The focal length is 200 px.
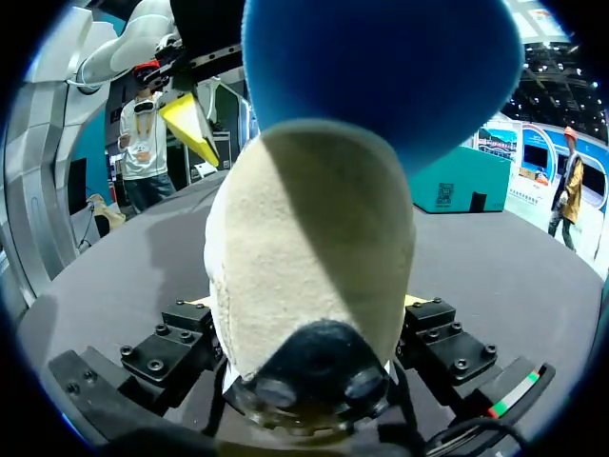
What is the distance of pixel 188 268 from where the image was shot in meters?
0.19

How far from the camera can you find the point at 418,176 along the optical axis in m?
0.37

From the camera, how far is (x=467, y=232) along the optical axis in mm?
254

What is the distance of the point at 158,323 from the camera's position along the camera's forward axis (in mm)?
111

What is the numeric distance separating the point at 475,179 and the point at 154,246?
59.0 cm

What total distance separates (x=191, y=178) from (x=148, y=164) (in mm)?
723

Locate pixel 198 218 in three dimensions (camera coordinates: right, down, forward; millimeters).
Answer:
(-196, 0, 322)

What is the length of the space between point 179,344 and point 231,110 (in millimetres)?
5866

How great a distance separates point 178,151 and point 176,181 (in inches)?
11.97

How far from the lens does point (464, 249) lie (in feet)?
0.69

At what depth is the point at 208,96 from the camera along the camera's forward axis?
3792 millimetres

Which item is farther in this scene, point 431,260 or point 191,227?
point 191,227

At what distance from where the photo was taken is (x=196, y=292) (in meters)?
0.15

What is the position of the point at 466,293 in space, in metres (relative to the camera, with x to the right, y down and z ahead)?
(0.149, 0.071, 0.137)

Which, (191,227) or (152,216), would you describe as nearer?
(191,227)

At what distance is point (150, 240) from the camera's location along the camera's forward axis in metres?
0.24

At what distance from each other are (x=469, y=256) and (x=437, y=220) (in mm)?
123

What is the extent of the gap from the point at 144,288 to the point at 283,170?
0.20 meters

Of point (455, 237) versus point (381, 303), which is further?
point (455, 237)

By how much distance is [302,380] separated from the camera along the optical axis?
0.137 feet

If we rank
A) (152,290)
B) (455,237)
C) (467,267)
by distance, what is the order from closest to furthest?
(152,290) → (467,267) → (455,237)

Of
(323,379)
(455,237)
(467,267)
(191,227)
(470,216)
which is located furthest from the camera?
(470,216)

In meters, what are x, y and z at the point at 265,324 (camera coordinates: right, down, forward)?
(-0.012, 0.030, 0.051)
